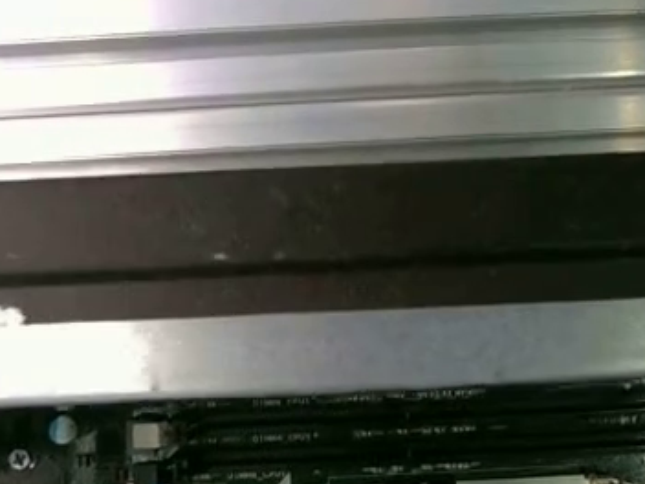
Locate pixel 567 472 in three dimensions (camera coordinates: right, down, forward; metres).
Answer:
(0.068, 0.064, 0.198)

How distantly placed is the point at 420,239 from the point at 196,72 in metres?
0.20

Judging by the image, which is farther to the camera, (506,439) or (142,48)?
(142,48)

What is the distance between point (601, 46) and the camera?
0.23m

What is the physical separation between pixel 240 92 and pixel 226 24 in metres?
0.02

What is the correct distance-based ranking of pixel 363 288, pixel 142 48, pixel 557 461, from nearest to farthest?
pixel 363 288, pixel 557 461, pixel 142 48

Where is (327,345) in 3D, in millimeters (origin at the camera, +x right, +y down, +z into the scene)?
(0, 8, 59)

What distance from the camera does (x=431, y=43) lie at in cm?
23.4

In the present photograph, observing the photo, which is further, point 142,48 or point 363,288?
point 142,48

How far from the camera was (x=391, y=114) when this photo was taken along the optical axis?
0.778ft

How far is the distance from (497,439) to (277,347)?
15.7 centimetres

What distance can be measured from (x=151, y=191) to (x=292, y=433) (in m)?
0.16

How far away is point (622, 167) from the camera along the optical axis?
58 millimetres

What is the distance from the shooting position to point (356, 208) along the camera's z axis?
0.06 metres

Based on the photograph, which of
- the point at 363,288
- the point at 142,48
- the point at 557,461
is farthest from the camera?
the point at 142,48

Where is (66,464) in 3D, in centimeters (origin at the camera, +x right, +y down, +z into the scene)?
(-7.2, 6.3, 21.1)

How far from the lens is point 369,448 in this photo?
204 millimetres

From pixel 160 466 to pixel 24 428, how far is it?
4.7cm

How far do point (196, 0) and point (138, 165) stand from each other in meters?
0.06

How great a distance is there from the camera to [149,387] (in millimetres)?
61

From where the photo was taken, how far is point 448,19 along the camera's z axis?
9.18 inches

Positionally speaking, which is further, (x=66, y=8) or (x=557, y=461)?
(x=66, y=8)

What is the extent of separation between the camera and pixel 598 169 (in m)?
0.06
